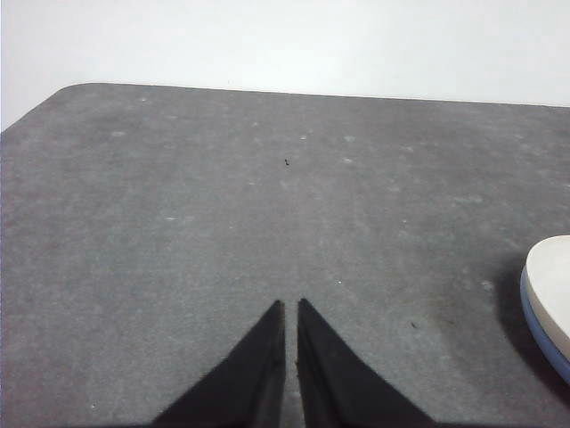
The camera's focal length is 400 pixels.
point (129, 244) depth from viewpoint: 332 millimeters.
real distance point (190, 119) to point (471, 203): 387 millimeters.
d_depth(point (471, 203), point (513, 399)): 195 millimeters.
